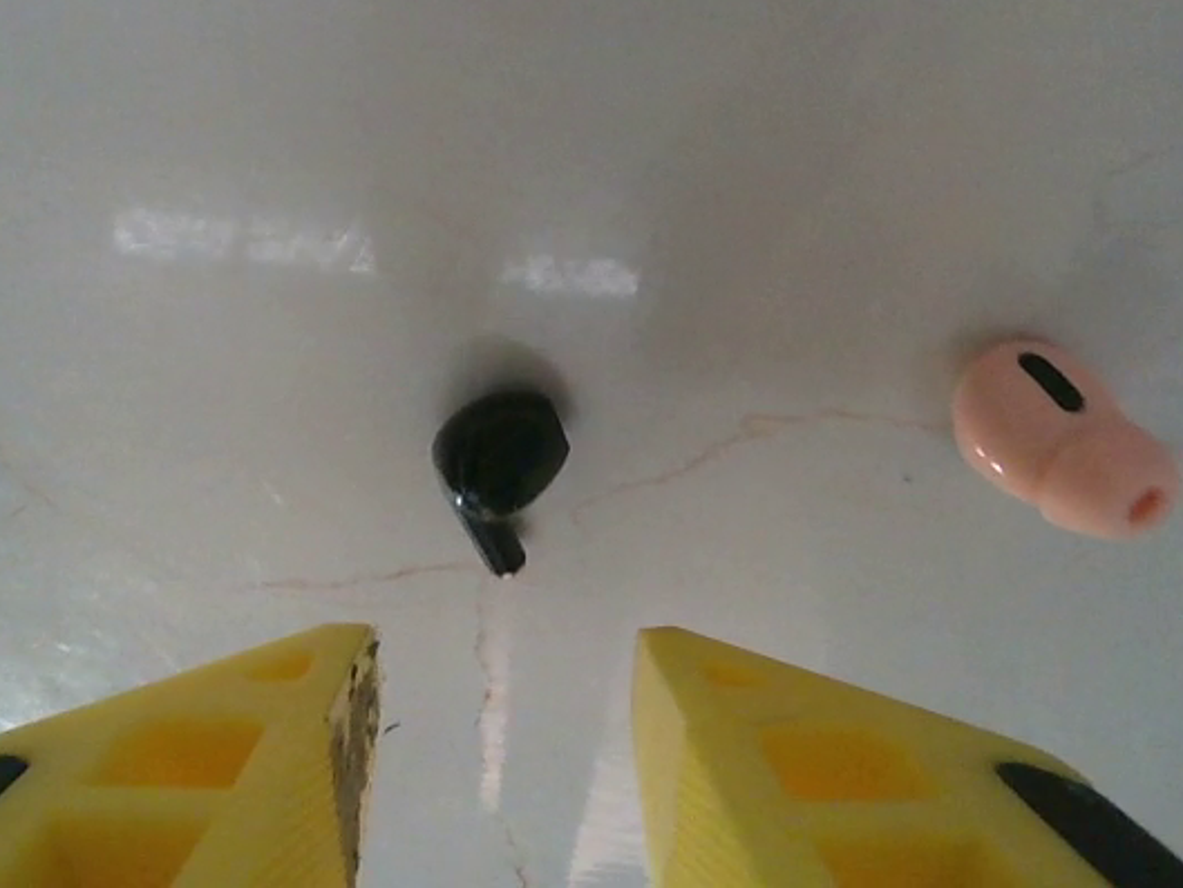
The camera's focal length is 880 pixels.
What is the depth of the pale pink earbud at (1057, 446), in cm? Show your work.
Actual span ≈ 1.4 cm
Endpoints: (1015, 496), (1107, 390)
Apparent span = √((1107 - 1015)² + (496 - 390)²) = 140 px
Depth = focal length · actual span / apparent span = 880 · 1.4 / 140 = 8.8 cm
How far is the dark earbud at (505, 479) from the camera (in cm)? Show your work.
Actual span ≈ 1.6 cm
Endpoints: (451, 507), (569, 448)
Apparent span = √((569 - 451)² + (507 - 448)²) = 132 px
Depth = focal length · actual span / apparent span = 880 · 1.6 / 132 = 10.7 cm
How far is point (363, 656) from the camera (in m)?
0.084
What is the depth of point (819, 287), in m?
0.097
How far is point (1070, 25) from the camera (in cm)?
7.7
